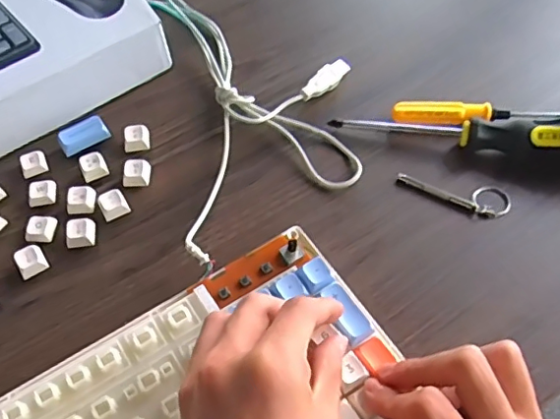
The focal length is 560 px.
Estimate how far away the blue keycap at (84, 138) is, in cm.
41.7
